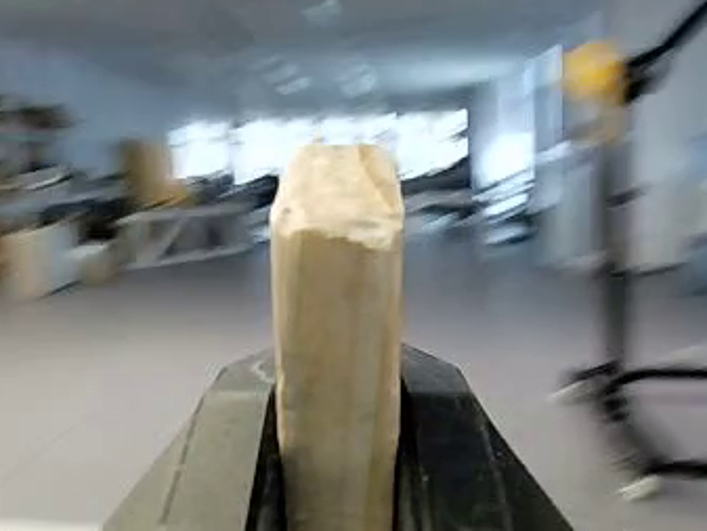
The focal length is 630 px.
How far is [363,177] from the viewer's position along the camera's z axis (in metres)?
0.073

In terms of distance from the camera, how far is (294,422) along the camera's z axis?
0.226 feet

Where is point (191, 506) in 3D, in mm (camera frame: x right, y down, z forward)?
(-16, 24, 63)

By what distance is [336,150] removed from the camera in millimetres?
79

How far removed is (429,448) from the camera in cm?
7.0

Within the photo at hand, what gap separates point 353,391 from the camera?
0.068 m

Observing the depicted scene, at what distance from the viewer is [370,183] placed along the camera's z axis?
7.1 centimetres

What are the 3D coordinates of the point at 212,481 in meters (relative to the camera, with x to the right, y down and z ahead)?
(-0.015, 0.023, 0.066)

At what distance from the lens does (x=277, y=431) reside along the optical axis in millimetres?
71

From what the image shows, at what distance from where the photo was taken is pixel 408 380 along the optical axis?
7.9 centimetres

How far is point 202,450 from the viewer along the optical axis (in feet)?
0.229
